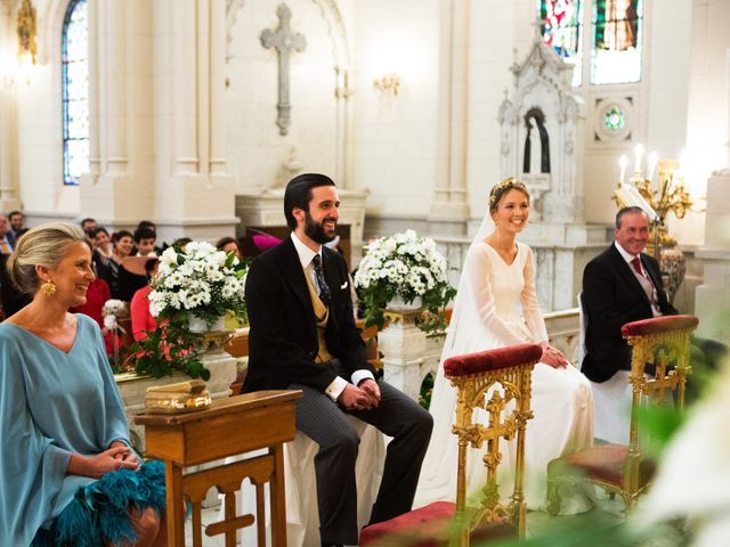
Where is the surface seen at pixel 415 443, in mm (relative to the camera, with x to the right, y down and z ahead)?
(203, 682, 3924)

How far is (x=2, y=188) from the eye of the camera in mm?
16031

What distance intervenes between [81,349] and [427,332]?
2.83 m

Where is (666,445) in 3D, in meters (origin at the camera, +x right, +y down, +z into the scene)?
(0.15, 0.09, 0.50)

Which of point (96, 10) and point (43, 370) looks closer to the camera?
point (43, 370)

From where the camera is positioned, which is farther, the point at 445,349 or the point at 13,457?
the point at 445,349

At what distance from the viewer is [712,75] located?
31.0 feet

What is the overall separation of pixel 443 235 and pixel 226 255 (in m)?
9.02

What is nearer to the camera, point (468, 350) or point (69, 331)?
point (69, 331)

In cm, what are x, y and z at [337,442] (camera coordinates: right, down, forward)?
(-11, 64, 369)

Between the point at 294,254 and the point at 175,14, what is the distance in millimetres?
8589

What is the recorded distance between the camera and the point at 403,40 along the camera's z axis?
14320 mm

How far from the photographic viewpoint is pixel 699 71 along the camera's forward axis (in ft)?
31.1

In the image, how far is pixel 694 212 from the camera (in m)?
10.5

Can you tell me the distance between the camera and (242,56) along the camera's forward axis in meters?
13.7

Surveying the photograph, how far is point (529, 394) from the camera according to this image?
358cm

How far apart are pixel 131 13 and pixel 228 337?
804 cm

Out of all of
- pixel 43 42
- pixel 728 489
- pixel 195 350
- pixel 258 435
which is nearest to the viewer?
pixel 728 489

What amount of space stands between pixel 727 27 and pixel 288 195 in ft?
21.1

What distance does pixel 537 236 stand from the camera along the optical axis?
12.1 meters

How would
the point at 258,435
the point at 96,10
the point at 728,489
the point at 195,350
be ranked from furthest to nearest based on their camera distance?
the point at 96,10 > the point at 195,350 > the point at 258,435 > the point at 728,489

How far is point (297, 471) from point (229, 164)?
32.7 ft

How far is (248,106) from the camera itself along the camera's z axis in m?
13.8
